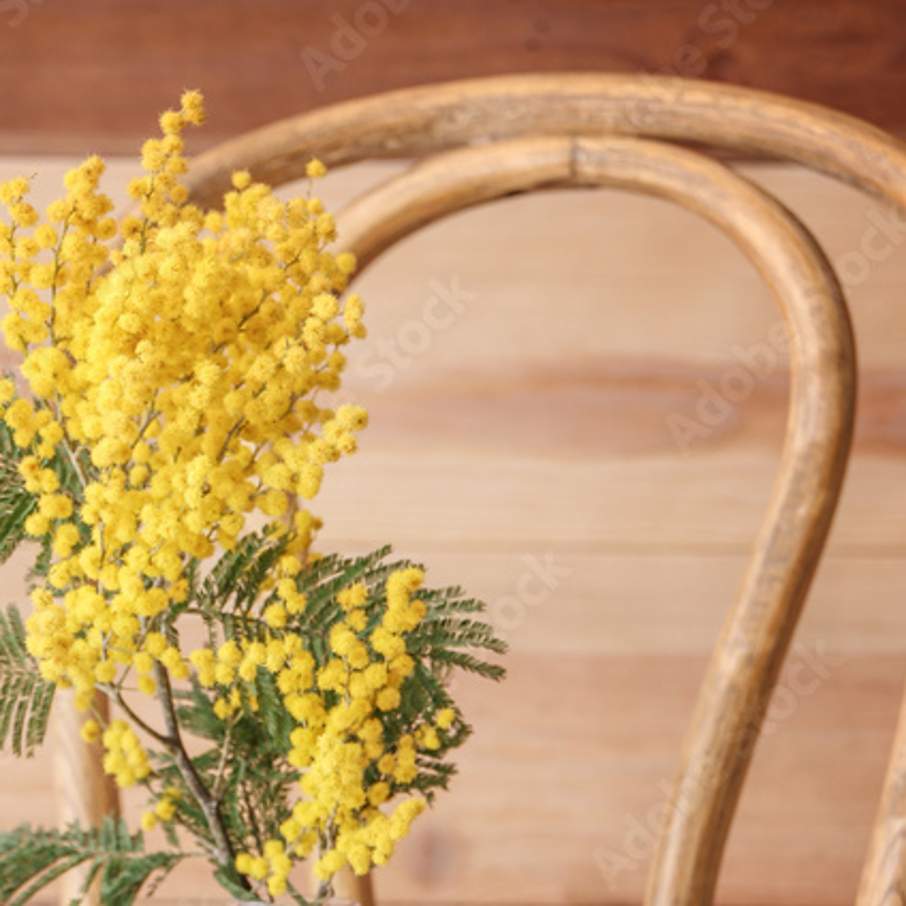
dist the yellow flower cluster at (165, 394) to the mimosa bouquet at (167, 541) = 4.7 cm.
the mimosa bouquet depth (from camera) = 93.6 cm.
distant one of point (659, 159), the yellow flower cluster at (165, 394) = Point (659, 159).
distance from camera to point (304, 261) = 96.4 cm.
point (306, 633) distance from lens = 95.7 cm.
